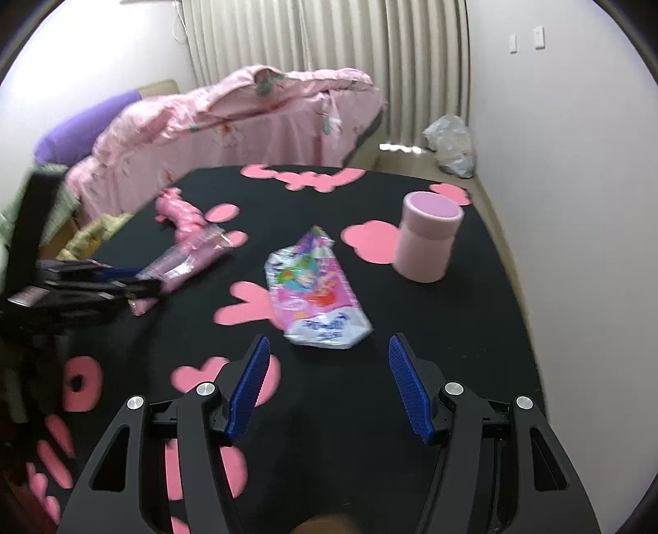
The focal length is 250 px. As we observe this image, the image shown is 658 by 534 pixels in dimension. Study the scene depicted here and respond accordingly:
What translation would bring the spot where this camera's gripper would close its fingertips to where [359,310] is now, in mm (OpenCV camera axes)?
(19, -13, 38)

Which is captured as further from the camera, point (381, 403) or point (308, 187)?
point (308, 187)

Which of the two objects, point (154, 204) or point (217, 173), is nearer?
point (154, 204)

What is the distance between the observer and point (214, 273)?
8.79 inches

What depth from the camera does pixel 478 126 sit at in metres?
1.327

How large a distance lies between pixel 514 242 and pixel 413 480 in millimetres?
1074

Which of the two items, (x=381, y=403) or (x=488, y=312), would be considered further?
(x=488, y=312)

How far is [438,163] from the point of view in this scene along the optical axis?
1578 millimetres

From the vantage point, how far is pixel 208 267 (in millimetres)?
229

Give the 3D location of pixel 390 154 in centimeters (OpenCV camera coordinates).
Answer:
(50.7, -100.1, 189.0)

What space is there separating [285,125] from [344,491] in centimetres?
61.4

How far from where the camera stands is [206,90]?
2.433 ft

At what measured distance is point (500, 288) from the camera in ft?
0.680

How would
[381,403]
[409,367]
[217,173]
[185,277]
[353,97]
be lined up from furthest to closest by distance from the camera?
1. [353,97]
2. [217,173]
3. [185,277]
4. [381,403]
5. [409,367]

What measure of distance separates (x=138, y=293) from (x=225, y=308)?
7.8cm

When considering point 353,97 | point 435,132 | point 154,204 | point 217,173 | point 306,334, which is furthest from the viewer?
point 435,132

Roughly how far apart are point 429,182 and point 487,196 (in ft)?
3.777

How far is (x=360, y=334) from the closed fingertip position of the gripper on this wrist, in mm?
36

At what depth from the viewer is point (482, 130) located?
125.2cm

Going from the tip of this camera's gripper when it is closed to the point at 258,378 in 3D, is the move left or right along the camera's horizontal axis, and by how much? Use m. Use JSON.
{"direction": "left", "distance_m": 0.031}

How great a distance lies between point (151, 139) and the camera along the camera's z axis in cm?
59.1

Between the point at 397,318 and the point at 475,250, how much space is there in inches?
5.50

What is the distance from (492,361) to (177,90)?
308.4 cm

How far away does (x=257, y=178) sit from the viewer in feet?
1.240

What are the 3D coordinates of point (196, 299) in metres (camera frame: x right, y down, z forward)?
(-0.116, 0.021, 0.200)

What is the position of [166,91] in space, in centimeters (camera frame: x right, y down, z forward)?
(-162.8, -184.5, 164.0)

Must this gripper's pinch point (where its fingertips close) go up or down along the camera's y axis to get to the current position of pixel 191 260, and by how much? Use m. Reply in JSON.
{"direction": "up", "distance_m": 0.051}
